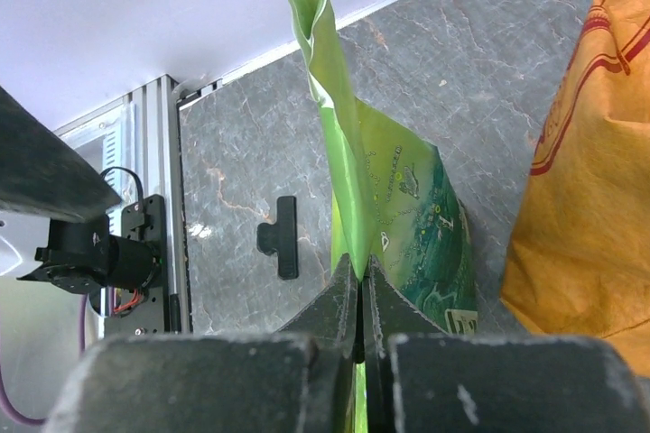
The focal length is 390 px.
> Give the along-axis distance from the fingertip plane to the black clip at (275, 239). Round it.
roughly 0.19 m
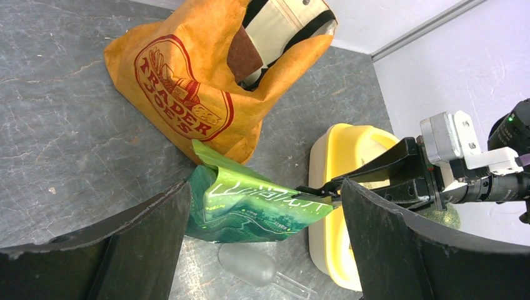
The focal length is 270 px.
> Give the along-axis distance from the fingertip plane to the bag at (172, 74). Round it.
roughly 0.18 m
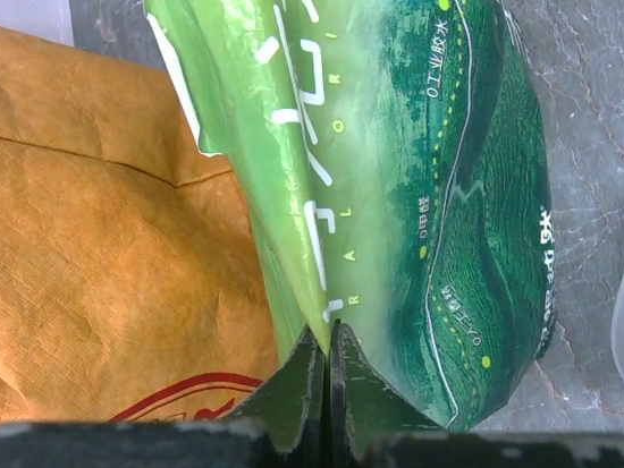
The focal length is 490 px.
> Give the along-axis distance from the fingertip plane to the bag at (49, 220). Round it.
roughly 0.07 m
